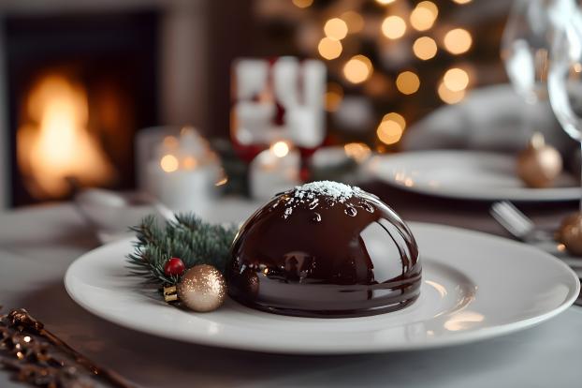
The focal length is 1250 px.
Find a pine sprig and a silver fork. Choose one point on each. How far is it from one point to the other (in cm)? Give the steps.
Pine sprig: pixel (178, 246), depth ≈ 72.9 cm
Silver fork: pixel (517, 223), depth ≈ 88.6 cm
Offset in the image plane ≈ 22.8 cm
Depth offset = 88.6 − 72.9 = 15.7 cm
Distance = √(offset in the image plane² + depth offset²) = √(22.8² + 15.7²) = 27.7 cm
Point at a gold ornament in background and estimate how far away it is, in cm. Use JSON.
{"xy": [539, 163], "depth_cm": 97.6}
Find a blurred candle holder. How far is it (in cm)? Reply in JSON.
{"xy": [278, 106], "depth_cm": 111.4}
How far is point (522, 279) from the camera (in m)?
0.728
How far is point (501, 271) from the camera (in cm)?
74.6
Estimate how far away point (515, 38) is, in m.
1.012
